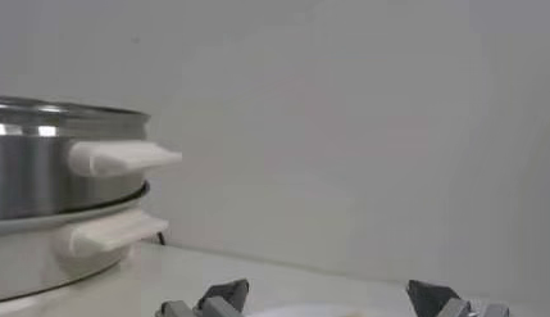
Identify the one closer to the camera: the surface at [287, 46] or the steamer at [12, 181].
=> the steamer at [12, 181]
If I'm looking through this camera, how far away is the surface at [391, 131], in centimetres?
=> approx. 59.4 cm
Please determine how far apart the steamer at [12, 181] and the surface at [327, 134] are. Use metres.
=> approx. 0.423 m
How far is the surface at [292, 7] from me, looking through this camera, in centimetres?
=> approx. 63.0 cm
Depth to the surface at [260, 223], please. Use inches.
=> approx. 26.1 in
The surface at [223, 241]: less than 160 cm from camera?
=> yes
